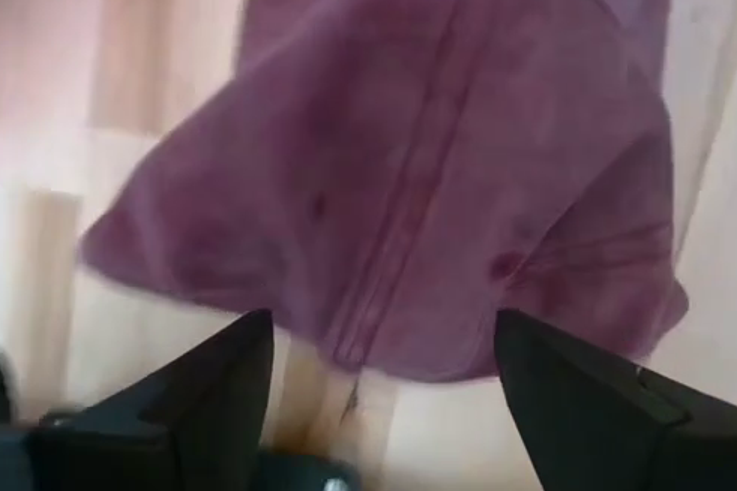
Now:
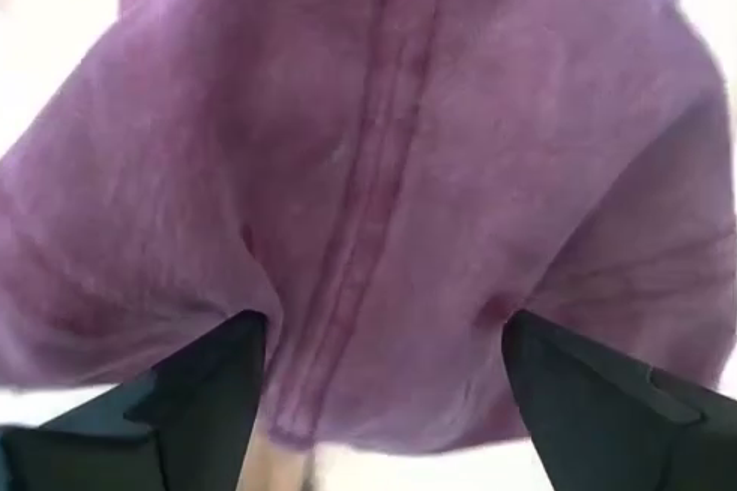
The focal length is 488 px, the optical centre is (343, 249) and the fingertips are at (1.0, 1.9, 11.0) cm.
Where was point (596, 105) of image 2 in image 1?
[578, 131]
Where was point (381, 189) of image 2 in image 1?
[423, 183]
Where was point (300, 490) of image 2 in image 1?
[348, 400]
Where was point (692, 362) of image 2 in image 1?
[641, 314]
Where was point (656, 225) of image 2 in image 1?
[618, 215]
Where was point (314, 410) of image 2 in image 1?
[366, 344]
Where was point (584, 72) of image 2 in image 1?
[572, 110]
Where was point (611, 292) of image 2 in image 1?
[586, 260]
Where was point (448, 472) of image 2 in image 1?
[458, 397]
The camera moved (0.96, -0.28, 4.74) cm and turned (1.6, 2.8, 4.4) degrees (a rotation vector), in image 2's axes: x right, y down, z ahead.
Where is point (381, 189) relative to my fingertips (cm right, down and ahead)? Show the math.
In image 1: (423, 183)
Lens distortion: small, but the shift is too small to rely on once the turn is undone
Depth ≈ 10.4 cm
Right of the camera = (x − centre x) × depth / focal length = (381 − 343) × 10.4 / 488 = 0.8 cm
Down from the camera = (y − centre y) × depth / focal length = (189 − 249) × 10.4 / 488 = -1.3 cm
Offset = (right, down, depth) − fingertips = (0.8, -1.3, 10.4) − (1.0, 1.9, 11.0) = (-0.2, -3.2, -0.6) cm
Would the fingertips close on that exact spot? no
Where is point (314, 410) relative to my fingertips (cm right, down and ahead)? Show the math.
In image 1: (366, 344)
Lens distortion: small
With the camera's turn undone = (366, 344) rotated by (-1.6, -2.8, -4.4) degrees = (350, 357)
Disparity in y = 357 − 410 = -53 px
Pixels from centre = 357 − 249 = 108 px
Depth = (focal length × move down − pixels from centre × move ahead) / disparity = (488 × (-0.28) − 108 × 4.74) / (-53) = (-136.64 − 511.92) / (-53) = -648.56 / (-53) = 12.2 cm
Right of the camera = (x − centre x) × depth / focal length = (314 − 343) × 12.2 / 488 = -0.7 cm
Down from the camera = (y − centre y) × depth / focal length = (410 − 249) × 12.2 / 488 = 4.0 cm
Offset = (right, down, depth) − fingertips = (-0.7, 4.0, 12.2) − (1.0, 1.9, 11.0) = (-1.7, 2.1, 1.2) cm
Would the fingertips close on that exact spot? no
